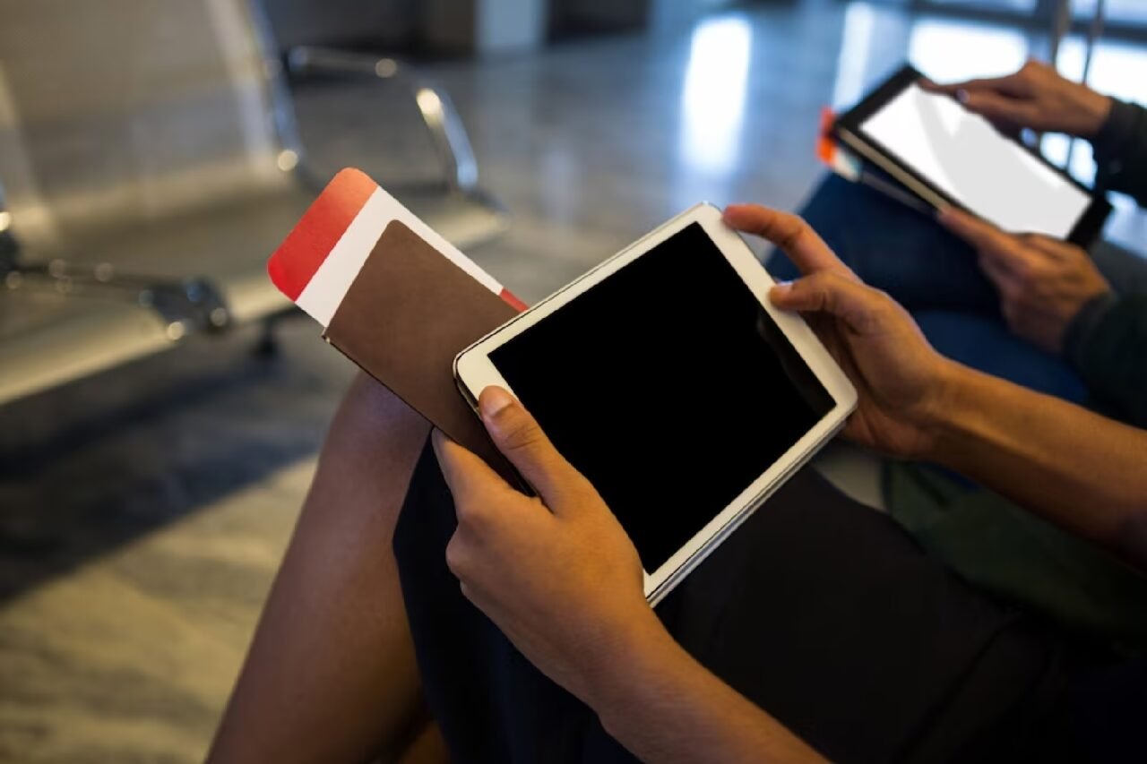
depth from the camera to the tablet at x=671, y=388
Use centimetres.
Roughly 80 cm.
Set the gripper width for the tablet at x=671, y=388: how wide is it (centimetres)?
Probably around 14 cm.
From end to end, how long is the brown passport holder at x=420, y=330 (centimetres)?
Looks like 13 cm.
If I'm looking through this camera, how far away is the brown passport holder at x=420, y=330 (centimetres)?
About 73 cm from the camera.
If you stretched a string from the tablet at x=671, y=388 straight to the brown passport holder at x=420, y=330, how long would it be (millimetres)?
I'd say 143 mm.
